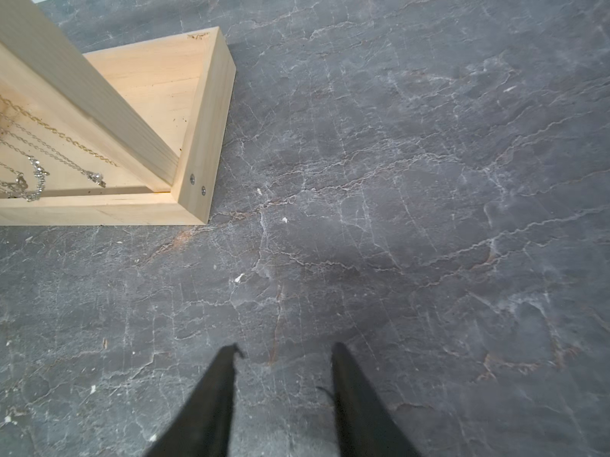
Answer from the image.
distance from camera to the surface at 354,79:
21 centimetres.
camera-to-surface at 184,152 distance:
16 centimetres.
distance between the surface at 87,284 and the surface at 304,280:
17 centimetres.
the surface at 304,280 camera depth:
16 centimetres.
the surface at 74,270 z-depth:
19 centimetres.
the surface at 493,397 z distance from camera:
13 centimetres.
